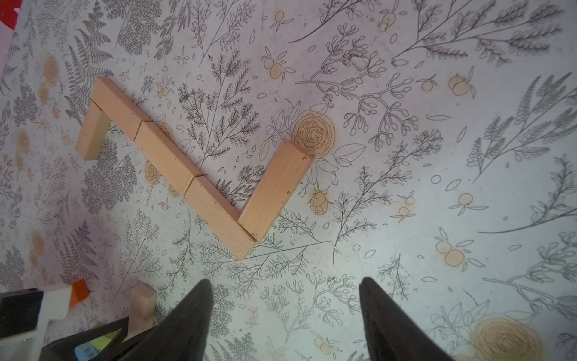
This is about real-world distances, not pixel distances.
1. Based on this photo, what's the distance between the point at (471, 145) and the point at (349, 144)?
That's roughly 83 millimetres.
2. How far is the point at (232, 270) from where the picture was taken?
It's about 229 millimetres away.
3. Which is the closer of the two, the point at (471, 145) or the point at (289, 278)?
I'd say the point at (471, 145).
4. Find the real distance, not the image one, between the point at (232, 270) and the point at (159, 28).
Straight line: 266 millimetres.
